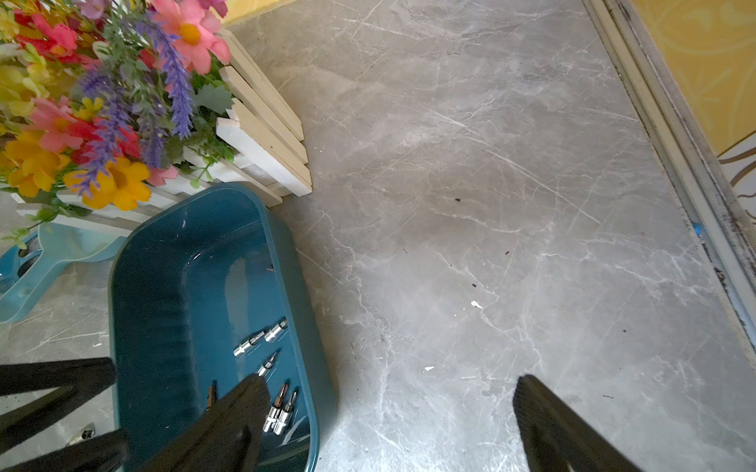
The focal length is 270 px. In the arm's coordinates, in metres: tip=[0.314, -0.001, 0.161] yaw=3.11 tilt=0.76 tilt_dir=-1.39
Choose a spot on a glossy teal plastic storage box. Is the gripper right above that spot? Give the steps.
Glossy teal plastic storage box: at (206, 276)
Spot straight below the gripper: (421, 344)
Error right in the picture: about -0.241 m
Error up in the picture: about 0.060 m
Picture right, in the arm's axes = (cos(yaw), sin(yaw)) = (cos(3.11), sin(3.11)) = (-1.000, 0.032)
Picture up, in the arm's axes = (-sin(yaw), cos(yaw)) = (-0.032, -1.000)
Move = error right * picture right + error up * picture up = -0.241 * (-1.000, 0.032) + 0.060 * (-0.032, -1.000) = (0.239, -0.068) m
Goal = tip + move = (0.314, -0.001) + (0.239, -0.068) = (0.553, -0.069) m
Distance to move = sqrt(0.239^2 + (-0.068)^2) = 0.248 m
Lined up (within 0.02 m)? 0.248 >= 0.02, so no
